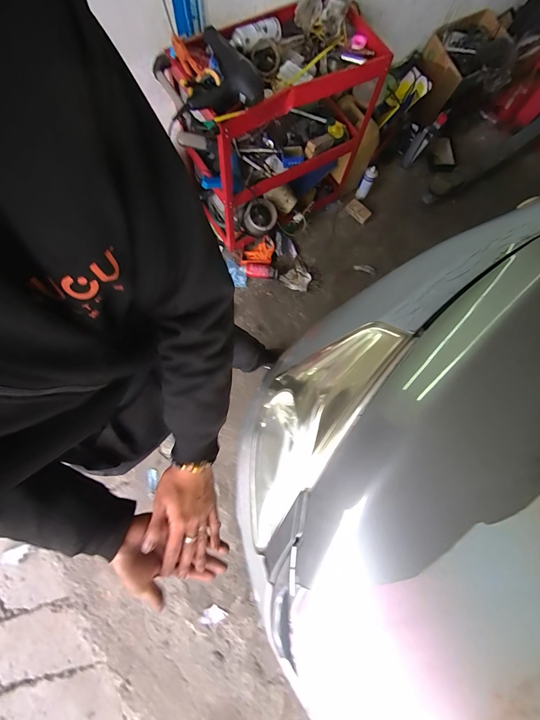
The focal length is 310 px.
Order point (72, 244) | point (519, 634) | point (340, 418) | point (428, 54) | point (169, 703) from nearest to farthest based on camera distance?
point (72, 244) → point (519, 634) → point (340, 418) → point (169, 703) → point (428, 54)

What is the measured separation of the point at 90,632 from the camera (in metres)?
1.162

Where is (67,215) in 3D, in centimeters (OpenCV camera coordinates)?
(-11.5, -8.2, 17.7)

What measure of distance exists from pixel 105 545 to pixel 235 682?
1191 mm

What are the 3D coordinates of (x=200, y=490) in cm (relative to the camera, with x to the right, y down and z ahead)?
(-10.0, 18.7, 44.6)

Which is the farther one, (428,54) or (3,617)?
(428,54)

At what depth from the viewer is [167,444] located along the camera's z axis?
133.8 cm

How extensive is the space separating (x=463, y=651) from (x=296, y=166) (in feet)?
4.831

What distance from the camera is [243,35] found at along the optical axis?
3.204 ft

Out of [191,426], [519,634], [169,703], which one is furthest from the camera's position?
[169,703]

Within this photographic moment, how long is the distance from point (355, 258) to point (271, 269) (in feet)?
1.461

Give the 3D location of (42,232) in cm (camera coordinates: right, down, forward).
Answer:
(-12.6, -7.1, 17.3)

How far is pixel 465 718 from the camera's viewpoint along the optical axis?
44.6 centimetres

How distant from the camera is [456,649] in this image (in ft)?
1.574

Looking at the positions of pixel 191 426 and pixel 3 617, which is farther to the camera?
pixel 3 617

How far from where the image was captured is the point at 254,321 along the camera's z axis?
152.2cm

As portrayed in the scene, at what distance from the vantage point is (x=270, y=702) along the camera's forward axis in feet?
3.687

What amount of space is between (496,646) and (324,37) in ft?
5.380

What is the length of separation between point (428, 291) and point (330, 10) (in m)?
1.073

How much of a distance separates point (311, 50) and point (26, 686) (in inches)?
98.11

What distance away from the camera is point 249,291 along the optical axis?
1552 millimetres

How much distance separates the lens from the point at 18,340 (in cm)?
18.9

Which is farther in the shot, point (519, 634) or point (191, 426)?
point (519, 634)
